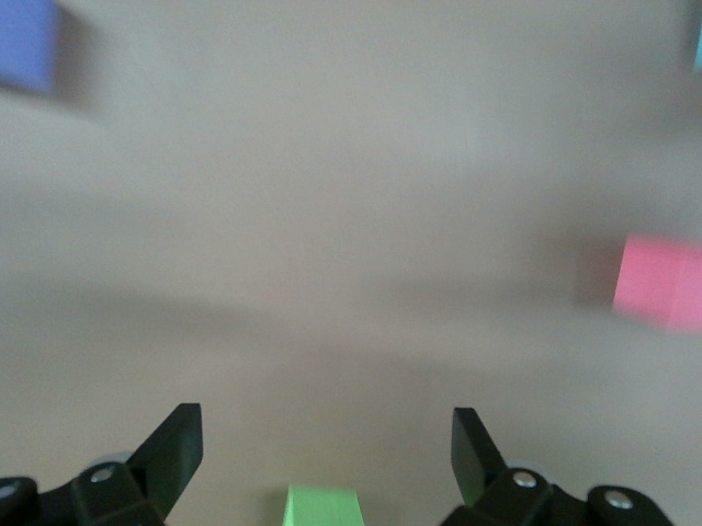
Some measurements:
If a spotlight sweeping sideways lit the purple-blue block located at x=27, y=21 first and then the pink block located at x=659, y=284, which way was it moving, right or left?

Right.

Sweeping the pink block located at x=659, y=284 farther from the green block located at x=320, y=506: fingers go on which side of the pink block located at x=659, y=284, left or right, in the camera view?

Left.

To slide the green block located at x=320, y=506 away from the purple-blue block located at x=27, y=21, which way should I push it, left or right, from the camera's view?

Right.

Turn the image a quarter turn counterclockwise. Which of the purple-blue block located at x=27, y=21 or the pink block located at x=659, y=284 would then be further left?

The purple-blue block.

